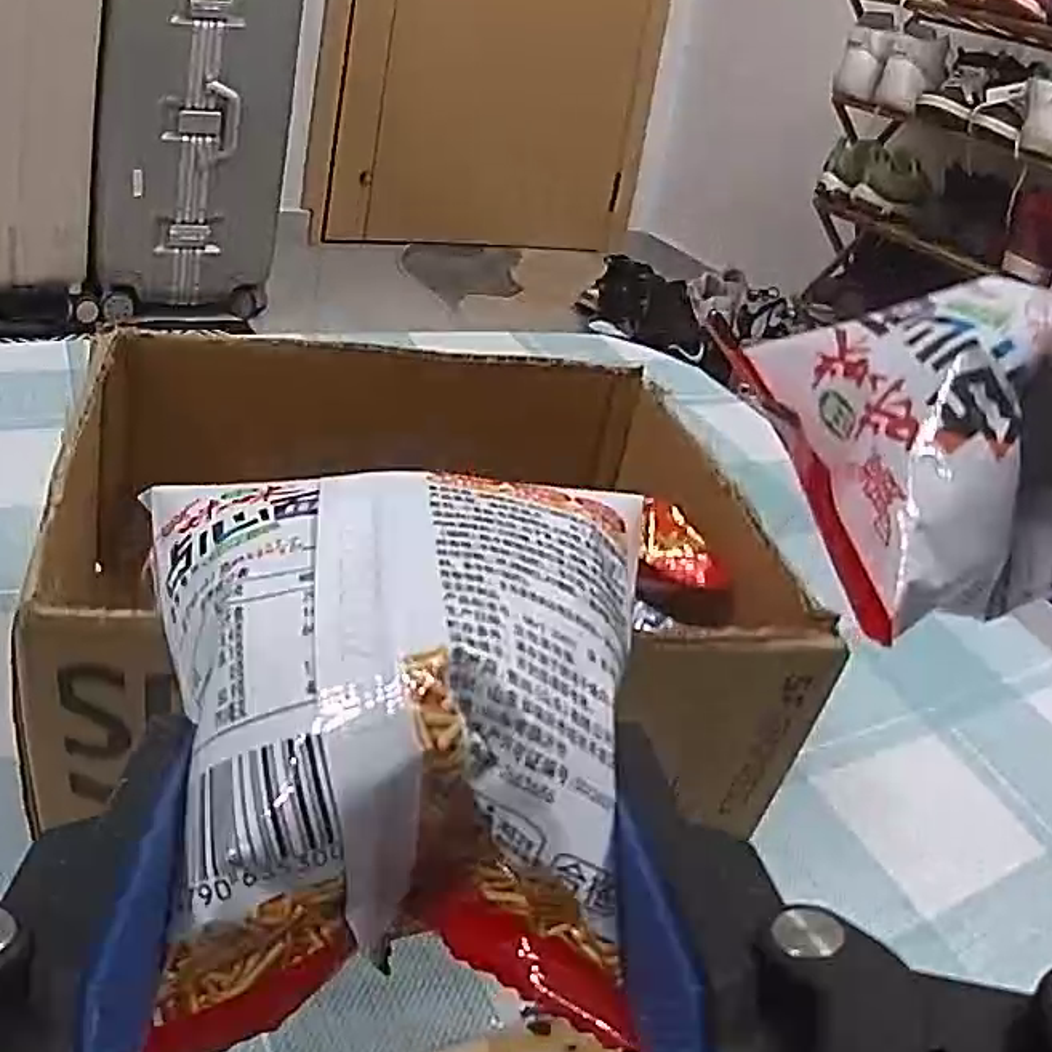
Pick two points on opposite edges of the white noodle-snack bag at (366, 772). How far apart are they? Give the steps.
Real span ≈ 4.8 cm
Endpoints: (192, 773), (614, 772)
Apparent span = √((614 − 192)² + (773 − 772)²) = 422 px
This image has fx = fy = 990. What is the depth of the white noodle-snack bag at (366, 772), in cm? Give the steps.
Distance = focal length × real span / apparent span = 990 × 4.8 / 422 = 11.3 cm
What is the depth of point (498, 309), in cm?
305.7
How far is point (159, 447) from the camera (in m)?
0.434
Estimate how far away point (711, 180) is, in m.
3.421
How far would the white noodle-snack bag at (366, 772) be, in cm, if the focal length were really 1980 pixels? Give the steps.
Distance = focal length × real span / apparent span = 1980 × 4.8 / 422 = 22.5 cm
